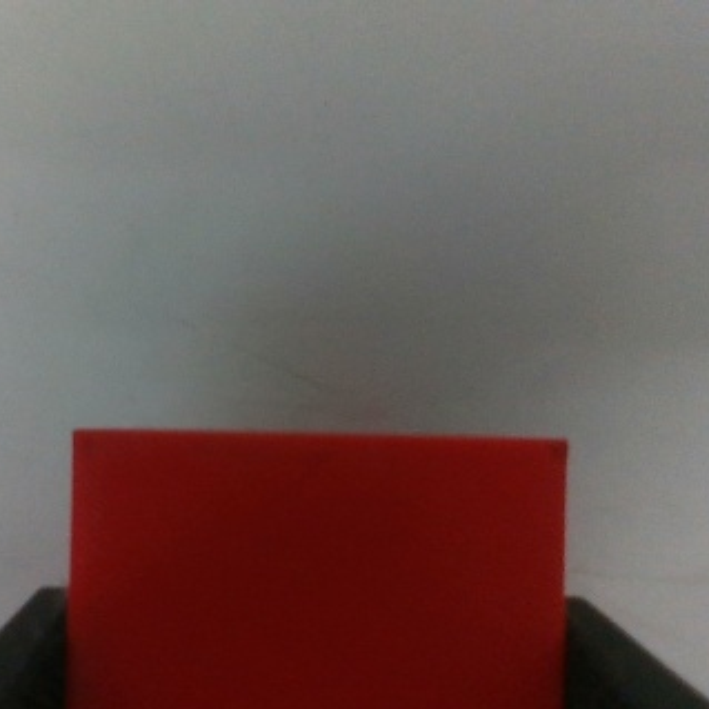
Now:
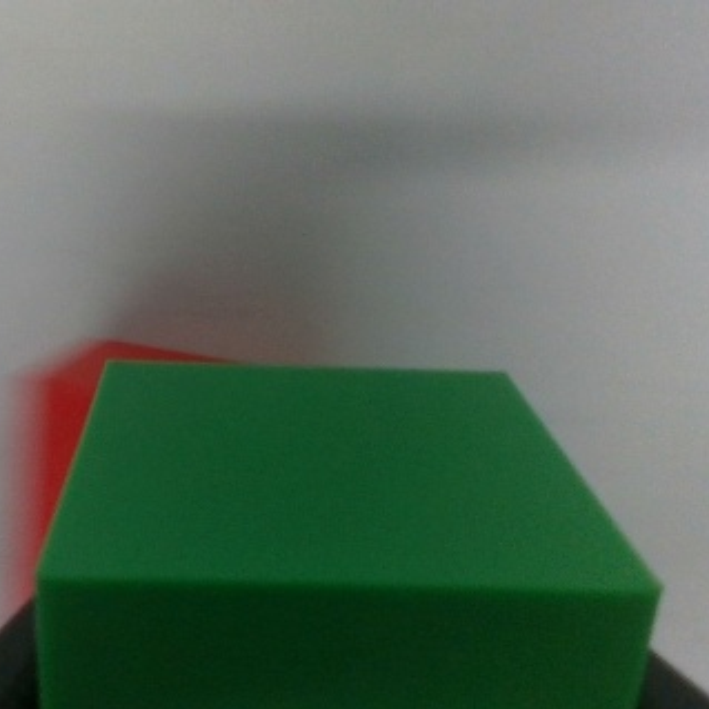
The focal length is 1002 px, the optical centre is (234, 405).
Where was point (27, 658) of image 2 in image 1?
on the gripper
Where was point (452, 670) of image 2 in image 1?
moved
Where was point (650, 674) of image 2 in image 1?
on the gripper
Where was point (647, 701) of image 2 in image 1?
on the gripper
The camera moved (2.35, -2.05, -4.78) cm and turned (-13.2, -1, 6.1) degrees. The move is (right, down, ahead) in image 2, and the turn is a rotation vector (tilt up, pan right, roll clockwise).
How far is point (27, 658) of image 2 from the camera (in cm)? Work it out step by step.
Same point in image 1: it moves with the camera, so can't triangulate
Depth by eye ≈ 9.9 cm
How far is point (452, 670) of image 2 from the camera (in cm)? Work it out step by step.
Same point in image 1: it moved, so can't triangulate
Depth by eye ≈ 8.3 cm
